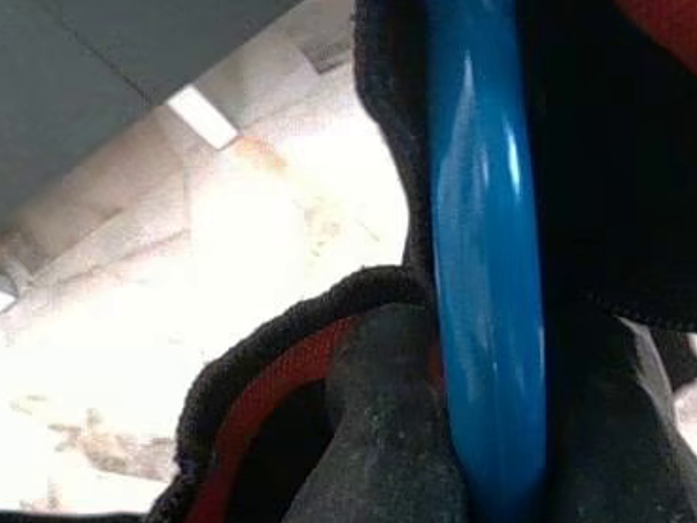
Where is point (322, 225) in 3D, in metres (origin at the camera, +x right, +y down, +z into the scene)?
(-0.030, -0.043, 0.975)

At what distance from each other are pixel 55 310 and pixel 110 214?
15.1 cm

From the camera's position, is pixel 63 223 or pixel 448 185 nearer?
pixel 448 185

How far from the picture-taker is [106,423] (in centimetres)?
99.5

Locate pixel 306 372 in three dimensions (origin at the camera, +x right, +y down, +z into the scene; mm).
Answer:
(-5, 14, 96)

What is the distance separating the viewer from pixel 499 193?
6.3 centimetres

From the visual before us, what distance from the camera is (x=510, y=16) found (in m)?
0.066

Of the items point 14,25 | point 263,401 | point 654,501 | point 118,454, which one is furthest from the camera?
point 118,454

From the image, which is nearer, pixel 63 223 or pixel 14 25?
pixel 14 25

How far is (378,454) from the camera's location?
6.2cm

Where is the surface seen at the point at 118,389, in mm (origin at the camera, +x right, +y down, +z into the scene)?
(-290, 166, 1006)

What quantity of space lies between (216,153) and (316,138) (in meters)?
0.150

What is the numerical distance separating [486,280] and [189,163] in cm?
106.3

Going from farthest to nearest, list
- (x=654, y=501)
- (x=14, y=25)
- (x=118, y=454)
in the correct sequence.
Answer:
(x=118, y=454), (x=14, y=25), (x=654, y=501)

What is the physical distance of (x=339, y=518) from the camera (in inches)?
2.27

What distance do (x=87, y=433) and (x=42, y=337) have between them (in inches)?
6.52

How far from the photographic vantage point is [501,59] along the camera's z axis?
65 mm

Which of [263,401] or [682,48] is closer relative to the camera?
[682,48]

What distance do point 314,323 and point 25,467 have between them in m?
1.044

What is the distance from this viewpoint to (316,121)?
1033mm

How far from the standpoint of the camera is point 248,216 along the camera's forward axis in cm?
102.3

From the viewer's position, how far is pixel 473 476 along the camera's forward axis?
62 millimetres

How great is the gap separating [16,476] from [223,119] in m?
0.541
